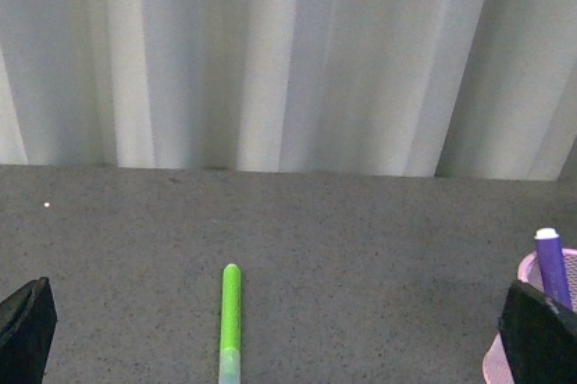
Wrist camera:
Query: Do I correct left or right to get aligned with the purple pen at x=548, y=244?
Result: right
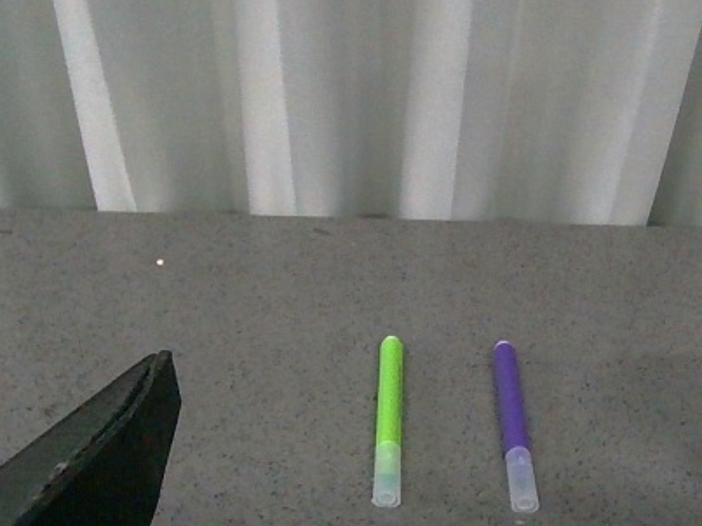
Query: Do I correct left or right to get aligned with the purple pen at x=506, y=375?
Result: right
